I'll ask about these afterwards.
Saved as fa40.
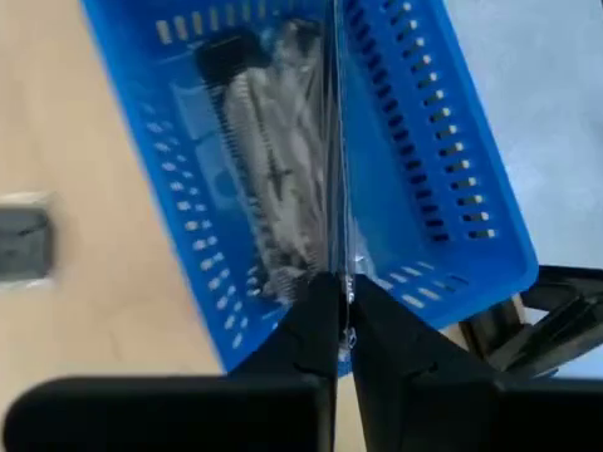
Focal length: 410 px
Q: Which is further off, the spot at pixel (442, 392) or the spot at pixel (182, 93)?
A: the spot at pixel (182, 93)
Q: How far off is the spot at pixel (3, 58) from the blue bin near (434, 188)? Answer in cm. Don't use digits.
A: nineteen centimetres
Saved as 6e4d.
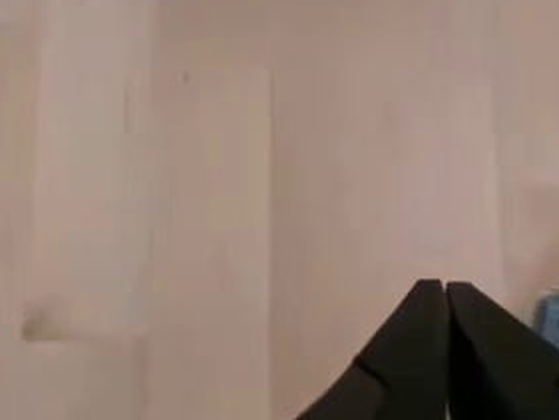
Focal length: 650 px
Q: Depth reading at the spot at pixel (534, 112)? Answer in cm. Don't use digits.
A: twenty-five centimetres
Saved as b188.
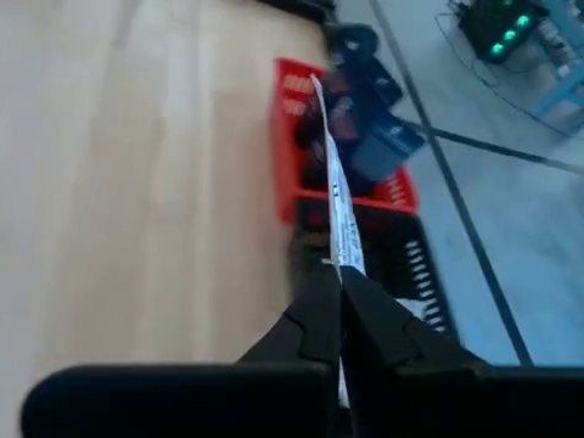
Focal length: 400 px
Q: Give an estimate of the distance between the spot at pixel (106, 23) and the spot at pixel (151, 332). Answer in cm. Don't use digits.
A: thirty centimetres
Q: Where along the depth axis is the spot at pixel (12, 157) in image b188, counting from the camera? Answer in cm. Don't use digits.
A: twenty-seven centimetres
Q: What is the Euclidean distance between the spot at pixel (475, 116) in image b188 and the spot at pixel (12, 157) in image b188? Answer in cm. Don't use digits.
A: two hundred sixty-two centimetres
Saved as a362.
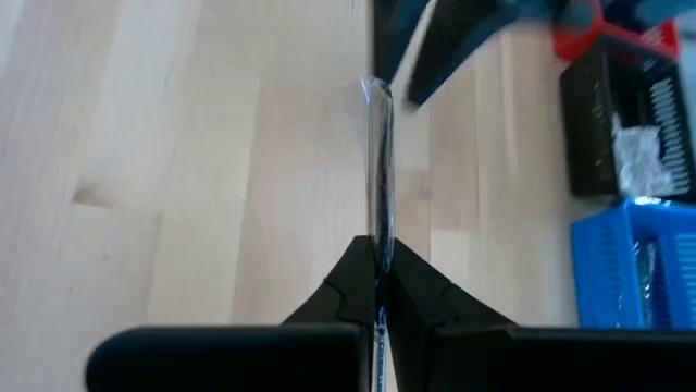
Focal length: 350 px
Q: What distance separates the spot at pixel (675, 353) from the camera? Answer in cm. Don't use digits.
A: three centimetres
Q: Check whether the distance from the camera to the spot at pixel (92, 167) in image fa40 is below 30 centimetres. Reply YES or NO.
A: YES
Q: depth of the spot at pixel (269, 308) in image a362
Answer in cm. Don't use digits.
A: twenty-two centimetres
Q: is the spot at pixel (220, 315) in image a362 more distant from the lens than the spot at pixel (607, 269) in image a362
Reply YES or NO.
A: NO
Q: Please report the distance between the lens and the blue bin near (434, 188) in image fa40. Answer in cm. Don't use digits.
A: eighteen centimetres
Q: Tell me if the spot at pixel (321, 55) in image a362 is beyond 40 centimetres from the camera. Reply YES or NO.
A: NO
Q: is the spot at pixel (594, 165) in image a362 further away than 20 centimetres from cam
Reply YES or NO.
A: YES
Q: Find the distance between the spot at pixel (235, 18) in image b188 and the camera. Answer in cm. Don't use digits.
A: forty-six centimetres
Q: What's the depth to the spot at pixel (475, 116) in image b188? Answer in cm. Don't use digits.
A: two hundred forty-four centimetres
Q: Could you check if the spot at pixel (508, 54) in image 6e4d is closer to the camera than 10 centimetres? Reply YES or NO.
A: NO
